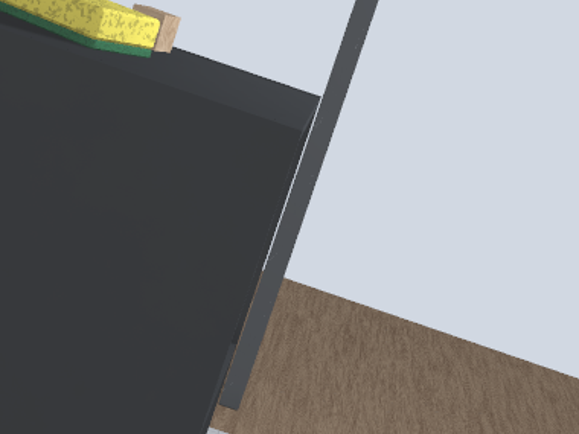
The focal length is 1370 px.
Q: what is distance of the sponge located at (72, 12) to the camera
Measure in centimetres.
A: 85.3 cm
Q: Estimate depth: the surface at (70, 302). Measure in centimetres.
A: 82.0 cm
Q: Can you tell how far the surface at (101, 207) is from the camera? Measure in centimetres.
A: 80.9 cm
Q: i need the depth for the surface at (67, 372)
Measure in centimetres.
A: 82.8 cm
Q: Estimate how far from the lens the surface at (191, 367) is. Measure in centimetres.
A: 82.2 cm
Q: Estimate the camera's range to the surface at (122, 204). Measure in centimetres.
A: 80.8 cm
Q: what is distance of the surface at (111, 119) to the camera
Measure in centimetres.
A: 79.9 cm
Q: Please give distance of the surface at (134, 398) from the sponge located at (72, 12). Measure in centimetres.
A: 24.3 cm
